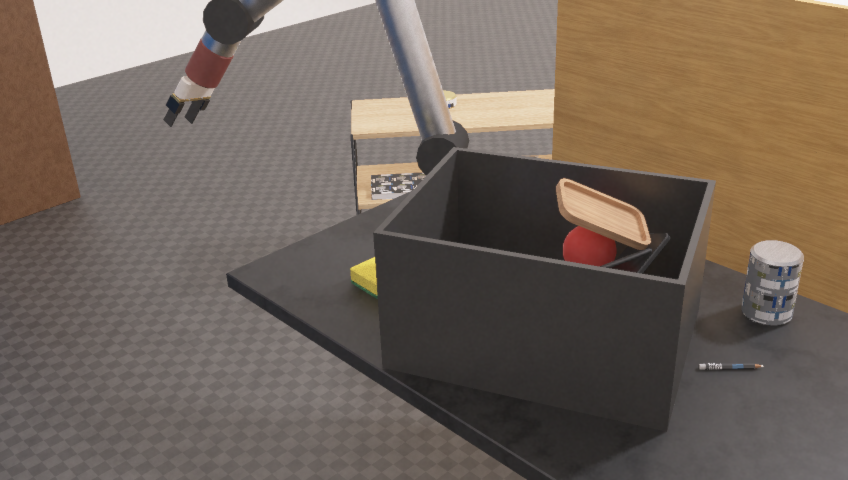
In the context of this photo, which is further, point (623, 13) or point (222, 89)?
point (222, 89)

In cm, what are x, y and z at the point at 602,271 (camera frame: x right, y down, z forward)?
(21.4, 3.8, 108.4)

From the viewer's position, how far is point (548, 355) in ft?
3.85

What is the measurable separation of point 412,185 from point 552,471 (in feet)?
5.93

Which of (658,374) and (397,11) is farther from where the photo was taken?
(397,11)

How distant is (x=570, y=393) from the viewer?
1.19m

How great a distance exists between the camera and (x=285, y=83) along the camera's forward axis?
5282mm

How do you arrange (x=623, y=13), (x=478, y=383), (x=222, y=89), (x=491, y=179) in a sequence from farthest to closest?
(x=222, y=89), (x=623, y=13), (x=491, y=179), (x=478, y=383)

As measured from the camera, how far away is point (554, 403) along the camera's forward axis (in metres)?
1.21

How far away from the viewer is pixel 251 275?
60.41 inches

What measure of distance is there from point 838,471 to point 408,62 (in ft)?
2.98

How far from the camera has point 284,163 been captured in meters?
4.27

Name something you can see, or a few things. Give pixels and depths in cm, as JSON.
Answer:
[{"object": "tray", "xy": [602, 214], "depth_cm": 127.7}, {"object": "pencil", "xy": [728, 366], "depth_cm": 126.0}]

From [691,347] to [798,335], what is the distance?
0.16 m

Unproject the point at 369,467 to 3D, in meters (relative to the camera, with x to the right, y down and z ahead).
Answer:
(-0.148, 0.617, 2.454)

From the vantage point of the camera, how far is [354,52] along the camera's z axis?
5769 mm

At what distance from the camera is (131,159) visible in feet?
14.34

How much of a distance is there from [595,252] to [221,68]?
0.79 metres
